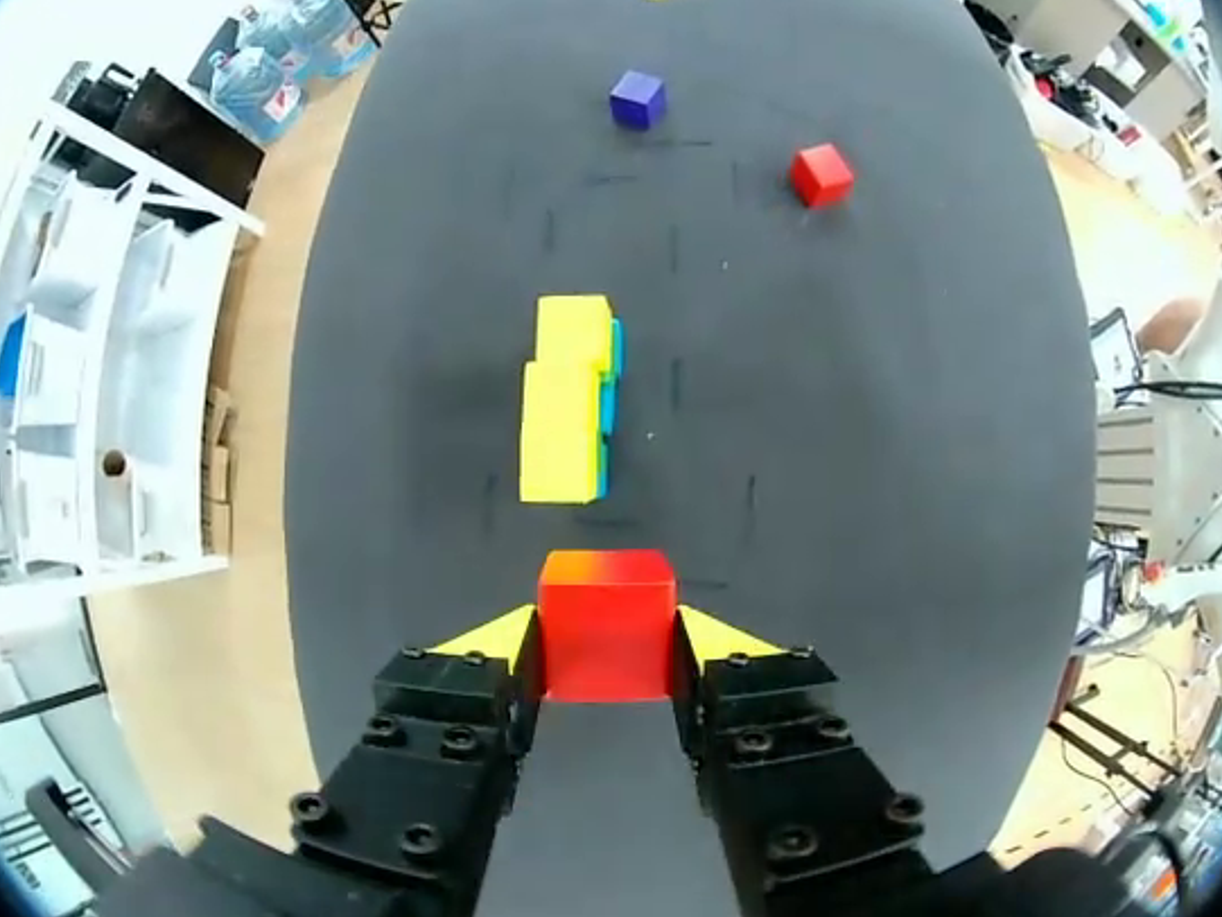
1. need width of the yellow cube located at column 574, row 321
(Unit: centimeters)
3.3 cm
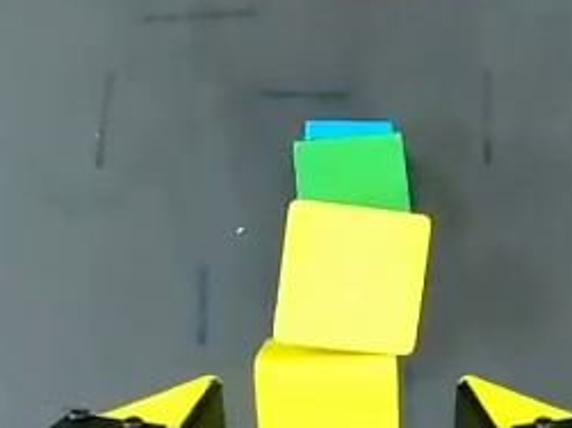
2. need width of the block located at column 354, row 262
(Unit: centimeters)
3.0 cm
